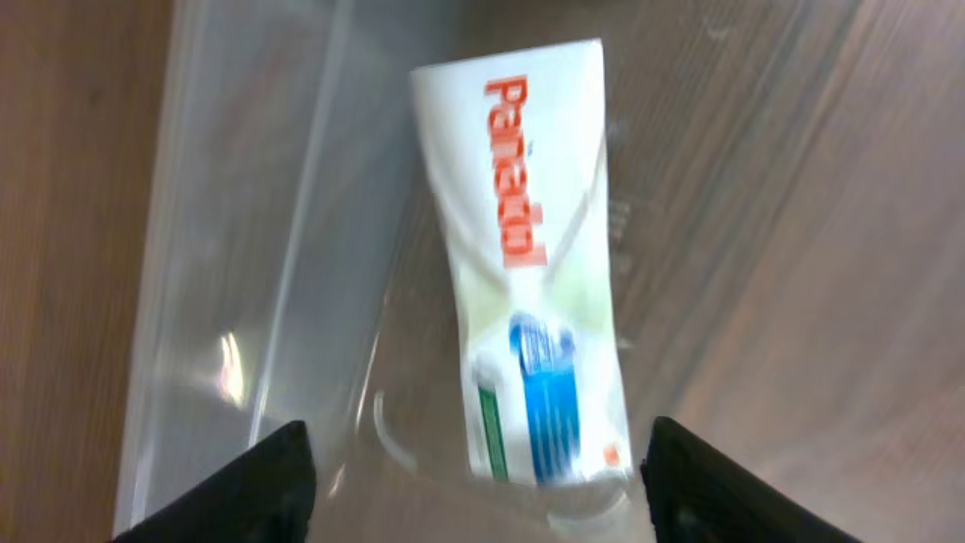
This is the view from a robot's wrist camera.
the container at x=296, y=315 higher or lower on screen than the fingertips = higher
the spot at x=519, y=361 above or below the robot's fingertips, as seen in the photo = above
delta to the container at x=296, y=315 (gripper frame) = 7.3 cm left, 2.8 cm down, 9.5 cm forward
